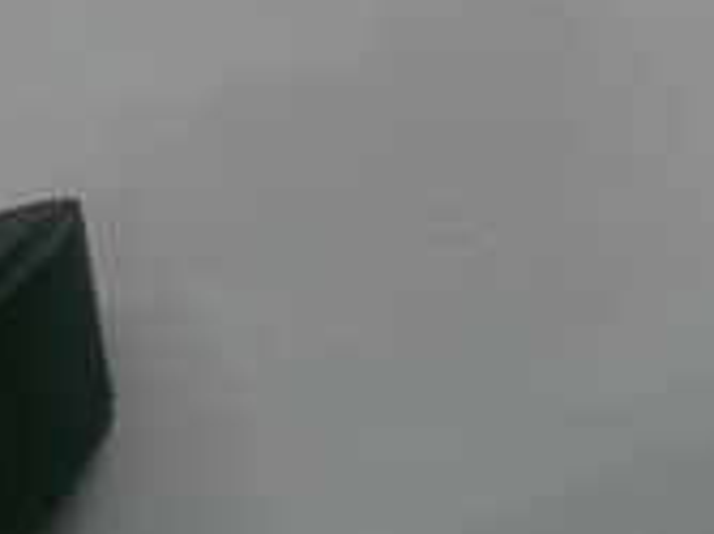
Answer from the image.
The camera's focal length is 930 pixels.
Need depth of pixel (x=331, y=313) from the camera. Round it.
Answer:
about 11 centimeters
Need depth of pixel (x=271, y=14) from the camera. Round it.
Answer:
about 13 centimeters
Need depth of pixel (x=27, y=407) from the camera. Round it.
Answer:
about 8 centimeters
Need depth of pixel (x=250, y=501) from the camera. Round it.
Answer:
about 11 centimeters
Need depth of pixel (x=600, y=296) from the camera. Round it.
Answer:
about 11 centimeters
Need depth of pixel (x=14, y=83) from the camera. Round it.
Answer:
about 13 centimeters
